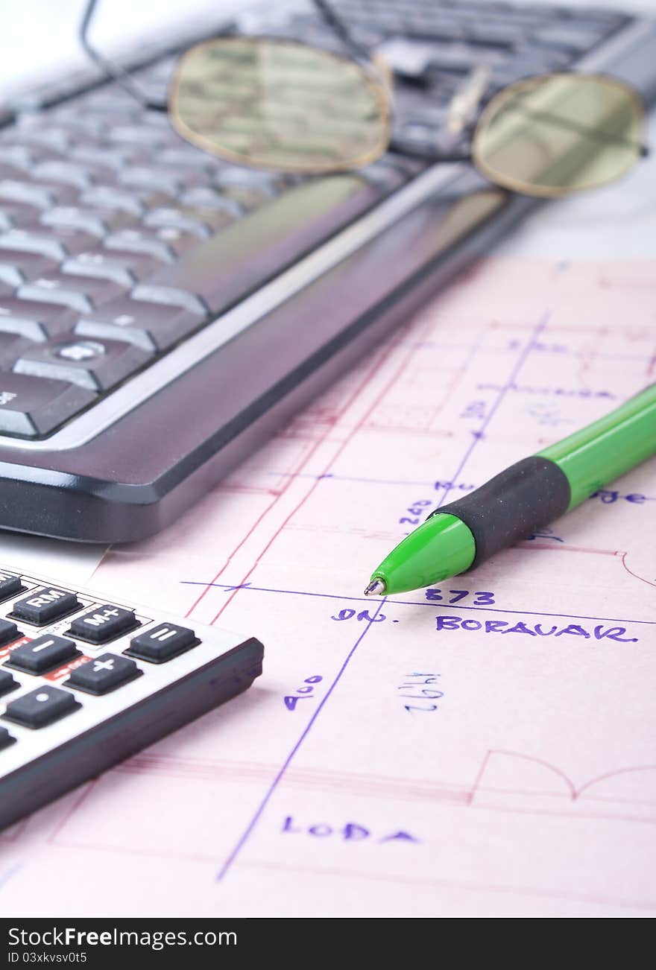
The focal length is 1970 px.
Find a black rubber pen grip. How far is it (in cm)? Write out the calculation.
Location: (512, 504)
Endpoints: (470, 529), (563, 474)
Span in the image = sqrt((563 - 470)^2 + (529 - 474)^2) = 108 px
Physical span: about 2.0 cm
Distance = focal length * physical span / span in the image = 1970 * 2.0 / 108 = 36.5 cm
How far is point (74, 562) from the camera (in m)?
0.362
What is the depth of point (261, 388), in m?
0.402
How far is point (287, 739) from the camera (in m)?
0.311
